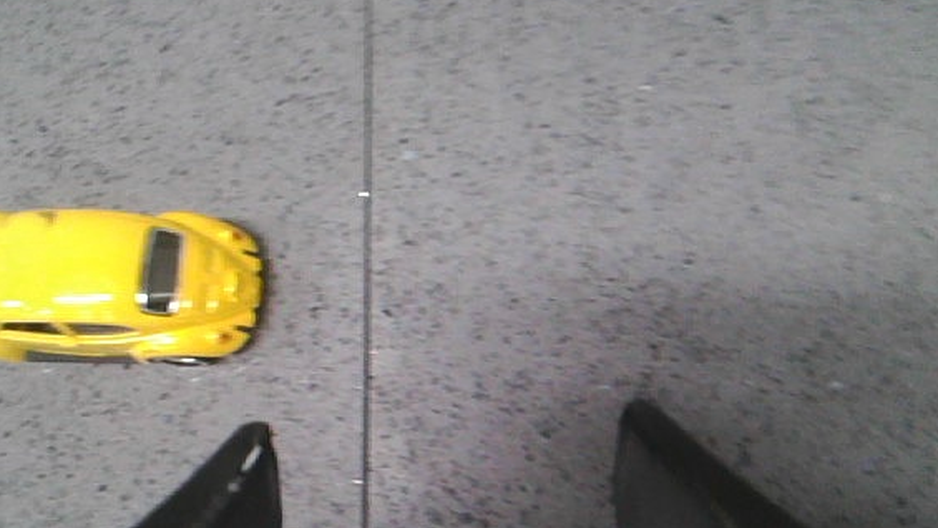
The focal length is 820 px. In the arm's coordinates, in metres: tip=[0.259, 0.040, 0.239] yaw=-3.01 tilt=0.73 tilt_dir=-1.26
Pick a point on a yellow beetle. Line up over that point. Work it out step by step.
Yellow beetle: pixel (37, 283)
Spot straight below the gripper: (530, 518)
Error right in the image ≈ -0.135 m
Error up in the image ≈ 0.065 m
Image right, in the arm's axes = (cos(yaw), sin(yaw)) = (cos(-3.01), sin(-3.01)) = (-0.991, -0.131)
Image up, in the arm's axes = (-sin(yaw), cos(yaw)) = (0.131, -0.991)
Move = error right × image right + error up × image up = -0.135 × (-0.991, -0.131) + 0.065 × (0.131, -0.991) = (0.142, -0.047) m
New position = tip + move = (0.259, 0.040) + (0.142, -0.047) = (0.401, -0.007) m
Length of the move = √(0.142² + (-0.047)²) = 0.150 m
Lined up to begin with (within 0.02 m)? 0.150 ≥ 0.02, so no
